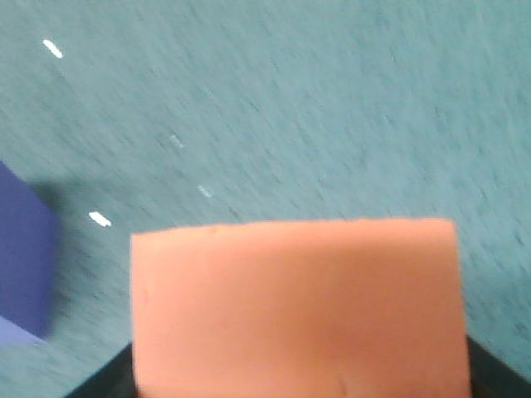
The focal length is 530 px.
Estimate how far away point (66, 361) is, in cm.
22.8
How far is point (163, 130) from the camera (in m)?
0.280
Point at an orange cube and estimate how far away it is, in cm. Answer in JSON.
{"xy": [295, 359], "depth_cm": 8.7}
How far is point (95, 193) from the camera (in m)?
0.262
